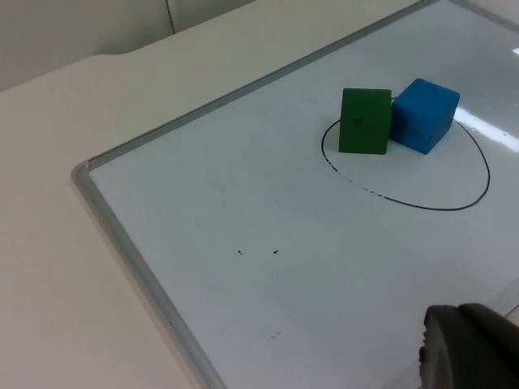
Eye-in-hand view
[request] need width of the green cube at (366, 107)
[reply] 0.049m.
